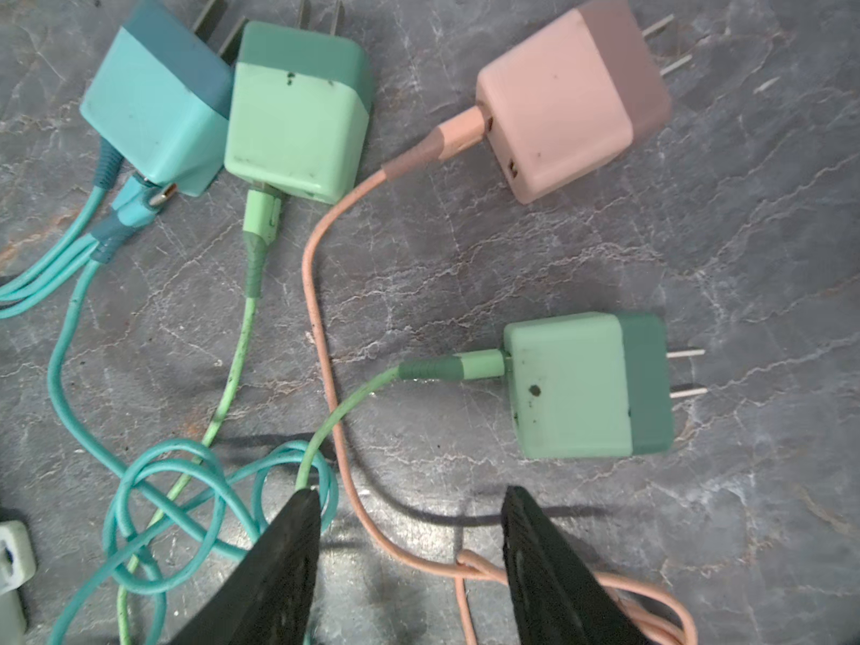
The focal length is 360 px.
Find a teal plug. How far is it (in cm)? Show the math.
Location: (158, 97)
Opposite edges: (91, 84), (230, 101)
Apparent size = √((230 - 91)² + (101 - 84)²) = 140 px
Real size ≈ 5.1 cm
Distance = focal length × real size / apparent size = 360 × 5.1 / 140 = 13.1 cm
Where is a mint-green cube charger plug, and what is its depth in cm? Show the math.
Location: (588, 366)
Opposite edges: (509, 393), (668, 379)
Apparent size = √((668 - 509)² + (393 - 379)²) = 160 px
Real size ≈ 4.8 cm
Distance = focal length × real size / apparent size = 360 × 4.8 / 160 = 10.8 cm
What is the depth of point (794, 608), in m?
0.135
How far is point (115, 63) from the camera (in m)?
0.124
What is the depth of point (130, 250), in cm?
15.4
